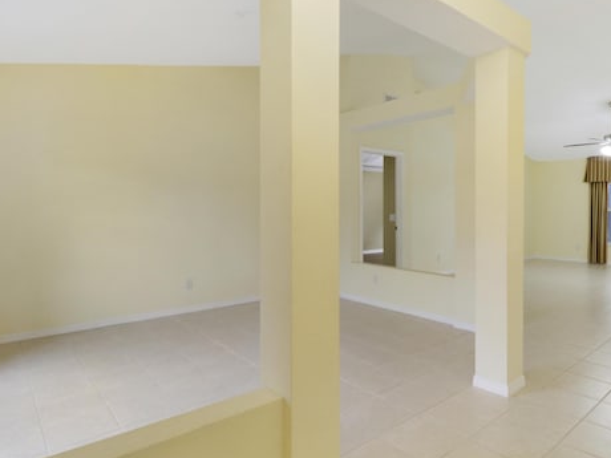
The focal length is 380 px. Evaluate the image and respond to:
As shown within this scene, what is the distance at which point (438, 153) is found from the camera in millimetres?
6769

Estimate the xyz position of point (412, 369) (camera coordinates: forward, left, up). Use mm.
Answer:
(2962, -848, -1098)

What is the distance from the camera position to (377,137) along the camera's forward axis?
5.83 m

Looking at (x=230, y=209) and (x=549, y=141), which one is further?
(x=549, y=141)

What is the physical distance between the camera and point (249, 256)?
5.08m

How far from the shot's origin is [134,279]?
14.4 feet

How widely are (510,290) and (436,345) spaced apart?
3.92 ft

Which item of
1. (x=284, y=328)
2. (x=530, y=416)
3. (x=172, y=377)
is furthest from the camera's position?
(x=172, y=377)

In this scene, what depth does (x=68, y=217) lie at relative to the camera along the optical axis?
4044mm

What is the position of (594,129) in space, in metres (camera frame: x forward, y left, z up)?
(6.47, -5.33, 1.84)

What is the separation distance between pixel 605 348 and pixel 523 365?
3.22ft

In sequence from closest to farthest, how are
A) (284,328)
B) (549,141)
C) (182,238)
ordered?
(284,328) < (182,238) < (549,141)

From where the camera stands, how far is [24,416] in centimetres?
254

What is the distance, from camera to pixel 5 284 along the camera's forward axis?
3810mm

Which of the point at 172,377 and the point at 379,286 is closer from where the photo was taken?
the point at 172,377

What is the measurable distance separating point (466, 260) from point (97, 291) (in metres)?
3.84

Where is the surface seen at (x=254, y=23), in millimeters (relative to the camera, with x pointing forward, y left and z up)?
(3072, 404, 1677)

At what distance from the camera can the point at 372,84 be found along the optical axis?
235 inches

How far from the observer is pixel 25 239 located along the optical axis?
387 cm

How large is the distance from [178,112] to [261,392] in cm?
382

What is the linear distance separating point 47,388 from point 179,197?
229cm

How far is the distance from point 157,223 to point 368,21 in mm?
3190

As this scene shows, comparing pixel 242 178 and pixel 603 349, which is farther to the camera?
pixel 242 178
